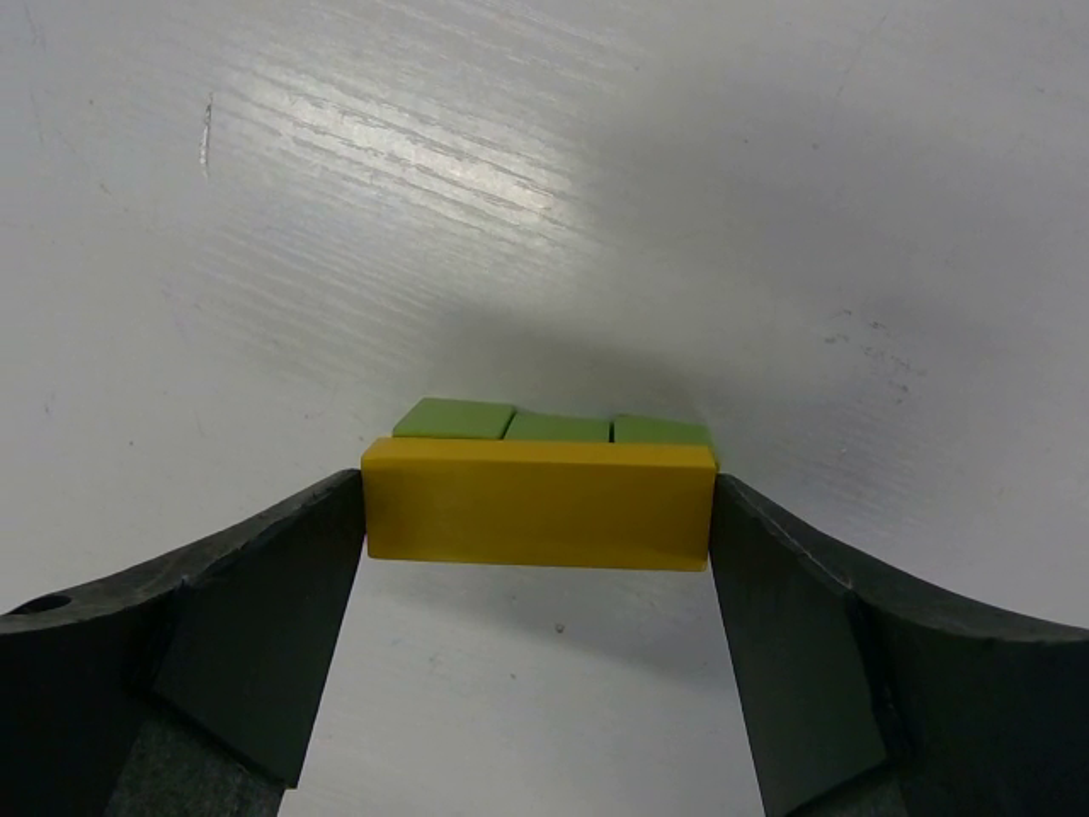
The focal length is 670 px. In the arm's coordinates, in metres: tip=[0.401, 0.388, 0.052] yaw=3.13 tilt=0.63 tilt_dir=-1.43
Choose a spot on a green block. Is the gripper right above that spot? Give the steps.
Green block: at (439, 417)
Going straight down, the gripper lands at: (533, 489)
Error right in the image ≈ -0.025 m
Error up in the image ≈ 0.012 m
Image right, in the arm's axes = (cos(yaw), sin(yaw)) = (cos(3.13), sin(3.13)) = (-1.000, 0.012)
Image up, in the arm's axes = (-sin(yaw), cos(yaw)) = (-0.012, -1.000)
Move = error right × image right + error up × image up = -0.025 × (-1.000, 0.012) + 0.012 × (-0.012, -1.000) = (0.025, -0.012) m
New position = tip + move = (0.401, 0.388) + (0.025, -0.012) = (0.426, 0.376) m
Length of the move = √(0.025² + (-0.012)²) = 0.028 m
Lined up (within 0.02 m)? 0.028 ≥ 0.02, so no
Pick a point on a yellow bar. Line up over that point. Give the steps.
Yellow bar: at (448, 501)
Going straight down, the gripper lands at: (533, 489)
Error right in the image ≈ -0.017 m
Error up in the image ≈ 0.000 m
Image right, in the arm's axes = (cos(yaw), sin(yaw)) = (cos(3.13), sin(3.13)) = (-1.000, 0.012)
Image up, in the arm's axes = (-sin(yaw), cos(yaw)) = (-0.012, -1.000)
Move = error right × image right + error up × image up = -0.017 × (-1.000, 0.012) + 0.000 × (-0.012, -1.000) = (0.017, 0.000) m
New position = tip + move = (0.401, 0.388) + (0.017, 0.000) = (0.418, 0.388) m
Length of the move = √(0.017² + 0.000²) = 0.017 m
Lined up before moving (within 0.02 m)? 0.017 < 0.02, so yes
